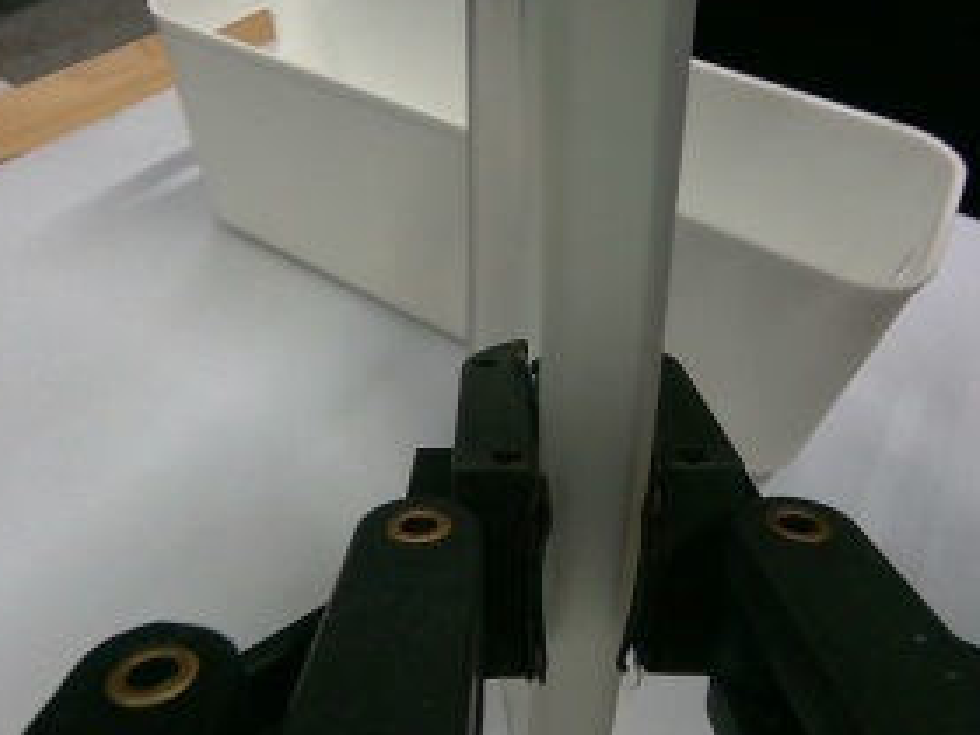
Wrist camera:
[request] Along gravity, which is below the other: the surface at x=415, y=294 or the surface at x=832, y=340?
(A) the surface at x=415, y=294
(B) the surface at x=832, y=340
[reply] (A)
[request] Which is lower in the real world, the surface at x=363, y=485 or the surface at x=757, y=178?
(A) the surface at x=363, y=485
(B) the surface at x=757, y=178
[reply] (A)
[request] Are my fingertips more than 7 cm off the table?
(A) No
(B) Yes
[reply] (B)
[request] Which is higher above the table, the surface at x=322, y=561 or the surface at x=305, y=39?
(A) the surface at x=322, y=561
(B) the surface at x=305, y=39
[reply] (B)
